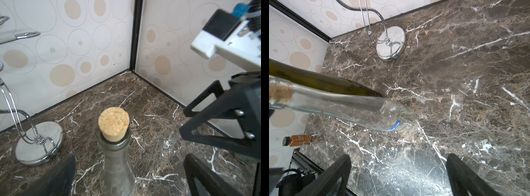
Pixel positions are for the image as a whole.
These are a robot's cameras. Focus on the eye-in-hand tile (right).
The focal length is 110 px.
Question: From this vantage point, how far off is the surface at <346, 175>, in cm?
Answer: ~8.9 cm

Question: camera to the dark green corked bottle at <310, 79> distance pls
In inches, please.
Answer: ~9.3 in

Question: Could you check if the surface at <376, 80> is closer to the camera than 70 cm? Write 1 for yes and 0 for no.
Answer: 1

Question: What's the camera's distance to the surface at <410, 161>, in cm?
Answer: ~34.1 cm

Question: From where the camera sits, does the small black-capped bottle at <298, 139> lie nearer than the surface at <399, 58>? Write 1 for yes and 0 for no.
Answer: 0

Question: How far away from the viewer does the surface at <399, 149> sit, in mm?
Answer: ~365 mm

